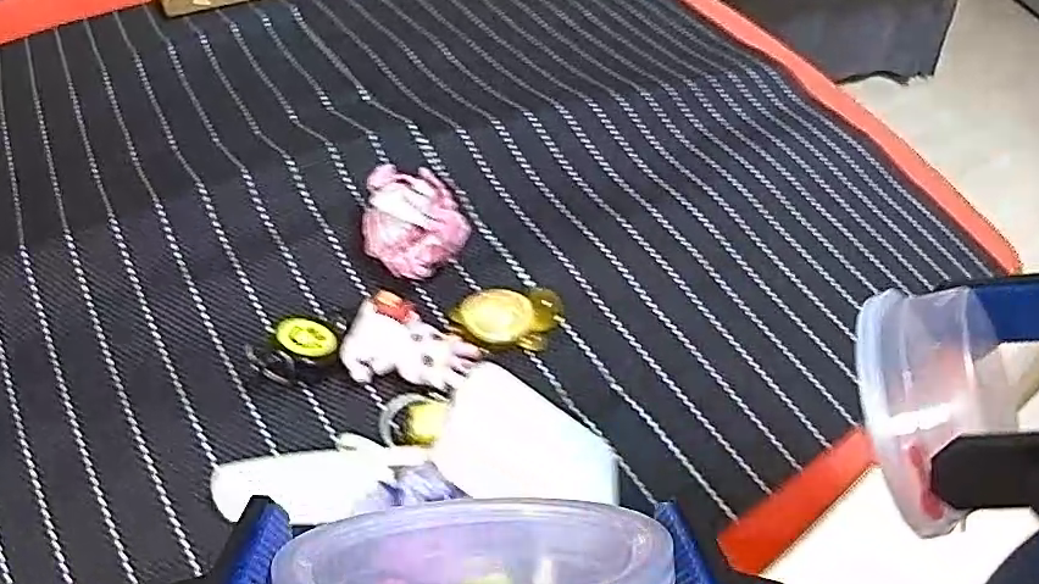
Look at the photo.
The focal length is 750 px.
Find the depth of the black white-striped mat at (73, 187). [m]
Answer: 0.302 m
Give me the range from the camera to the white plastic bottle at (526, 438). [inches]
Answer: 8.4 in
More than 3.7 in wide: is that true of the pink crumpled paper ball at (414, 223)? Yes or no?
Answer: no
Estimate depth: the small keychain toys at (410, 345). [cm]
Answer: 25.4 cm
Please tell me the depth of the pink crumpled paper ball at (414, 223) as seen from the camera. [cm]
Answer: 27.2 cm
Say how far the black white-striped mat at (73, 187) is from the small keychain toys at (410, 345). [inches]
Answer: 7.1 in
